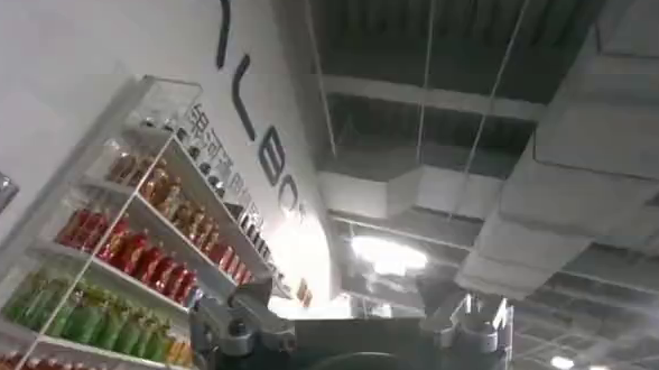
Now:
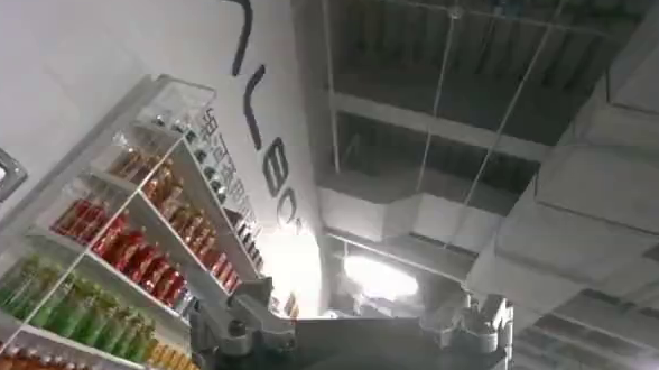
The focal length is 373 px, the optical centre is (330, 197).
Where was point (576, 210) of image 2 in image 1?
[577, 166]
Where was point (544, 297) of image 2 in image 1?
[552, 256]
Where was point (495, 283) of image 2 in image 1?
[503, 247]
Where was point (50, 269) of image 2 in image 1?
[60, 280]
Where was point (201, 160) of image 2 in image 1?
[195, 157]
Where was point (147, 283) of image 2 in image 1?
[157, 283]
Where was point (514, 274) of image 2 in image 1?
[521, 236]
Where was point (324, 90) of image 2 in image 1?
[312, 73]
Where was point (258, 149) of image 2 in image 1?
[252, 140]
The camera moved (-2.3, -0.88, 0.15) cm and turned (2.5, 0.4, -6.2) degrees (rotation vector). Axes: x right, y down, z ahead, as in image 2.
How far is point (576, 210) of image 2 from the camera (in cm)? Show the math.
In image 1: (577, 166)
Lens distortion: small
With the camera's turn undone = (577, 166) rotated by (-2.5, -0.4, 6.2) degrees = (574, 209)
Parallax in x = 574 - 576 = -2 px, too small to triangulate
Depth ~ 348.4 cm
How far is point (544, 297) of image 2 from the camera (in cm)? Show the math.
In image 1: (552, 256)
Lens distortion: small
With the camera's turn undone = (552, 256) rotated by (-2.5, -0.4, 6.2) degrees = (542, 296)
Parallax in x = 542 - 544 = -2 px, too small to triangulate
Depth ~ 493.3 cm
